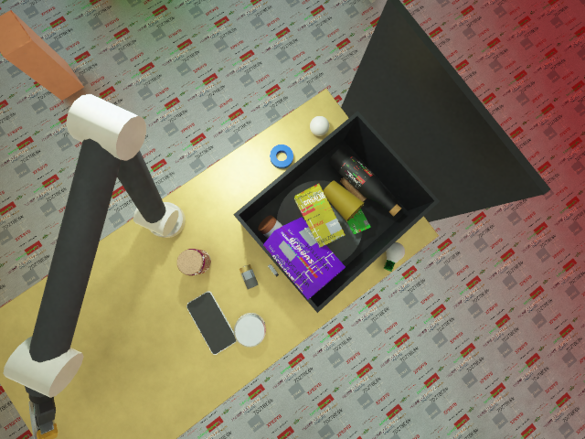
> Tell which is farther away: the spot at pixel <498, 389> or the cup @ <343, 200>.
The spot at pixel <498, 389>.
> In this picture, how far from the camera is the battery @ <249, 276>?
Approximately 35.0 inches.
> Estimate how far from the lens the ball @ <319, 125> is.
Approximately 36.5 inches.
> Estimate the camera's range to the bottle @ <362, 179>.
Approximately 34.4 inches.
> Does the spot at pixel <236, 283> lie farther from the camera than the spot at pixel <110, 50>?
No.
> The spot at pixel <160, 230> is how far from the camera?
Approximately 31.9 inches.
